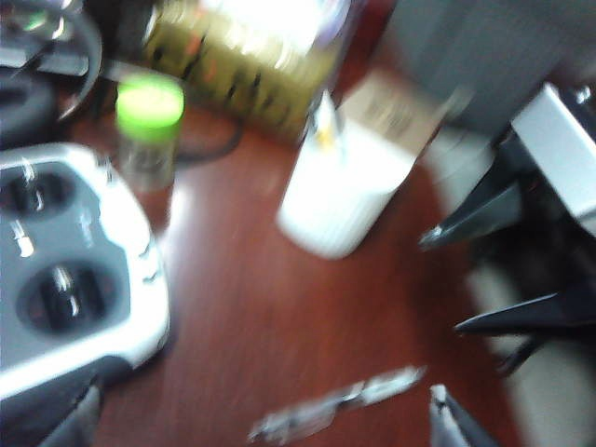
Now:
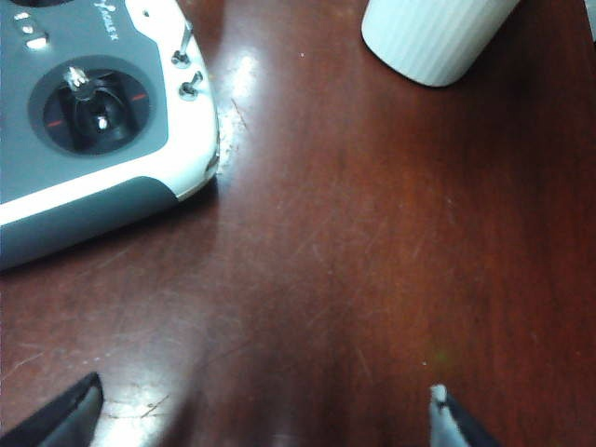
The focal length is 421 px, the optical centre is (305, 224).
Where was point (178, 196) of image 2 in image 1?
[134, 368]
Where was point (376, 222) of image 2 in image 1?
[297, 370]
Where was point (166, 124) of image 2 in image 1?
[128, 308]
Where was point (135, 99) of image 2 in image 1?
[105, 289]
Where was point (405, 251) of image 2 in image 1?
[321, 395]
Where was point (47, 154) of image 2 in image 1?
[32, 339]
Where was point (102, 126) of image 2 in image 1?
[75, 311]
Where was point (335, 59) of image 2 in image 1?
[260, 238]
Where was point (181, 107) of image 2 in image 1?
[141, 293]
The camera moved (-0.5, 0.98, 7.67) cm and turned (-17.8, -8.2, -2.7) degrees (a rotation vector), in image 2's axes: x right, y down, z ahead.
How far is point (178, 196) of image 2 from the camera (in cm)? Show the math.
Match in image 1: (134, 368)
Lens distortion: small
Corrected for the turn = (134, 368) rotated by (17.8, 8.2, 2.7) degrees = (205, 223)
Disparity in x = 205 - 178 = 27 px
Pixels from centre = 205 - 305 = -100 px
Depth = (focal length × move right - pixels from centre × move ahead) / disparity = (421 × (-0.5) - (-100) × 7.67) / 27 = (-210.5 - (-767)) / 27 = 556.5 / 27 = 20.6 cm
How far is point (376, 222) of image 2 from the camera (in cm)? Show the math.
Match in image 1: (297, 370)
Lens distortion: small
Corrected for the turn = (297, 370) rotated by (17.8, 8.2, 2.7) degrees = (353, 235)
Disparity in x = 353 - 376 = -23 px
Pixels from centre = 353 - 305 = 48 px
Depth = (focal length × move right - pixels from centre × move ahead) / disparity = (421 × (-0.5) - 48 × 7.67) / (-23) = (-210.5 - 368.16) / (-23) = -578.66 / (-23) = 25.2 cm
